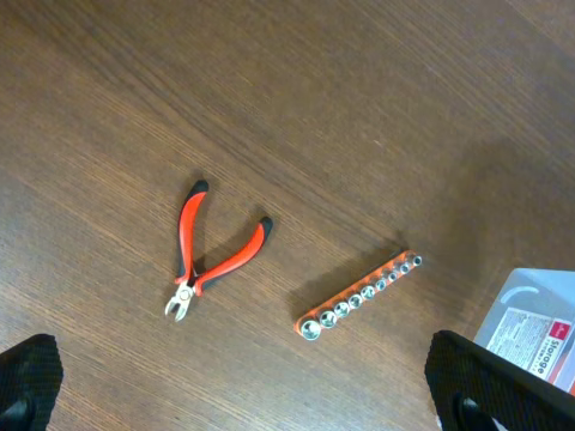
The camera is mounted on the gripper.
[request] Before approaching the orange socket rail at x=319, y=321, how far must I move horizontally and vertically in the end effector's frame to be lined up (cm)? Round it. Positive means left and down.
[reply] -6, 15
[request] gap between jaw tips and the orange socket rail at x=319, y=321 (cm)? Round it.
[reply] 24
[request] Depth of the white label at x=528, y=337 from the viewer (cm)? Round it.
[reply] 30
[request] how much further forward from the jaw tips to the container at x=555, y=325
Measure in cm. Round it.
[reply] 15
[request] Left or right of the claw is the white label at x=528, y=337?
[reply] right
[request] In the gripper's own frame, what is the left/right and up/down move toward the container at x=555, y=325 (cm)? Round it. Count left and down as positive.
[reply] -23, 12
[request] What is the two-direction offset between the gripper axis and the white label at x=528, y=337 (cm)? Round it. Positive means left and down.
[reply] -22, 14
